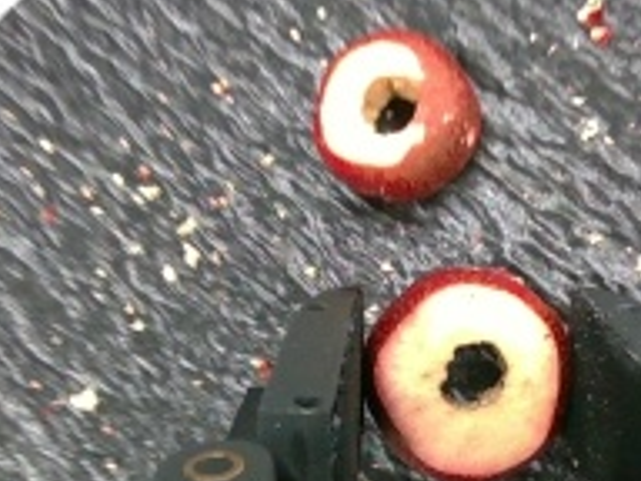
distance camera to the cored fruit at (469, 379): 9.5cm.
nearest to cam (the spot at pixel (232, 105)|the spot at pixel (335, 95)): The spot at pixel (335, 95).
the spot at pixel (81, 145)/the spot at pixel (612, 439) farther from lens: The spot at pixel (81, 145).
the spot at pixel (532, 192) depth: 13.3cm.
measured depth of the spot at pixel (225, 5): 15.0cm.
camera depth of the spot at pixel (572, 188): 13.1cm.
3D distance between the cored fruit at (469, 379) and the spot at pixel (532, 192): 5.1cm.
